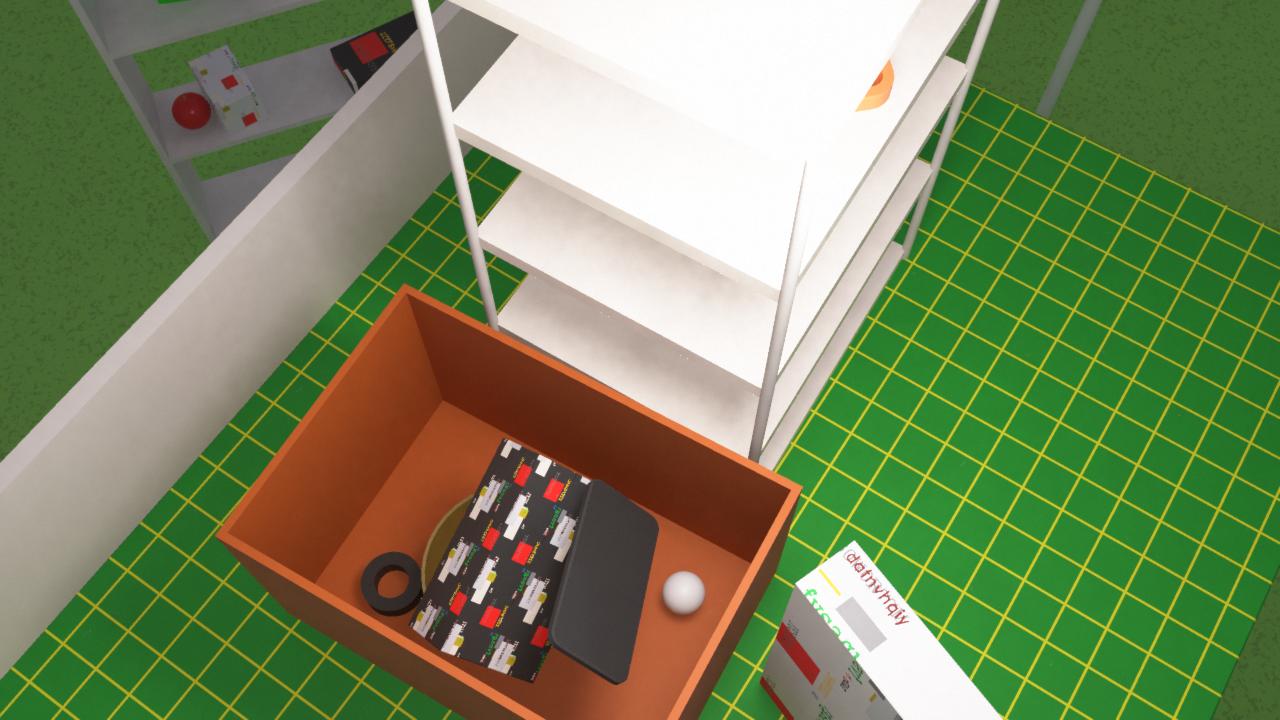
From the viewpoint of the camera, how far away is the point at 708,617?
3.790 ft

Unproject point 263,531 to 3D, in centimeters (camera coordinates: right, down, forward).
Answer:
(-30.9, 14.1, 102.3)

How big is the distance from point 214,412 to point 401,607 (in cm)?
27.5

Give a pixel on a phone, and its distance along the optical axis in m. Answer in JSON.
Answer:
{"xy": [604, 583], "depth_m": 0.980}

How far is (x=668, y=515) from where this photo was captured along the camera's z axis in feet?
3.897

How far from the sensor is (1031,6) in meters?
2.664

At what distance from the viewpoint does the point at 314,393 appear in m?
1.264

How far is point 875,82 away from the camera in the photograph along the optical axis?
0.867 m

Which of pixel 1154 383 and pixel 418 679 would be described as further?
pixel 1154 383

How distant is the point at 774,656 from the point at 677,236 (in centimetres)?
39.6

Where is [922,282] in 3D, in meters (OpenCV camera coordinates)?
(0.300, -0.082, 1.320)

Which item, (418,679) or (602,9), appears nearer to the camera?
(602,9)

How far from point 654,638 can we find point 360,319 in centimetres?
45.5

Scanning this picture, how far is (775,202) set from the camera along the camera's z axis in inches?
32.52

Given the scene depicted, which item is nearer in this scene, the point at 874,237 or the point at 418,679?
the point at 418,679

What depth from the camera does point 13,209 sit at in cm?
244.0

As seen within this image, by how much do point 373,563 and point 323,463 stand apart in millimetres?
138

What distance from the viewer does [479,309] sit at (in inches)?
51.47

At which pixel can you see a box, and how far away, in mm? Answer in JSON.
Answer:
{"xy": [504, 565], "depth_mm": 995}
